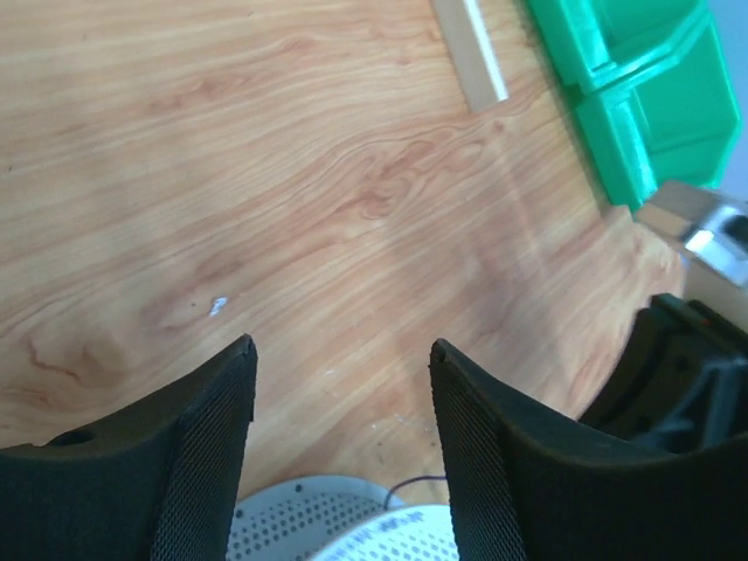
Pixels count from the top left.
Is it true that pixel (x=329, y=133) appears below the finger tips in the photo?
no
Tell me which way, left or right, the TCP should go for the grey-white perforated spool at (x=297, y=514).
left
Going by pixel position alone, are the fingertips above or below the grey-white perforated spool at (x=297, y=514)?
above
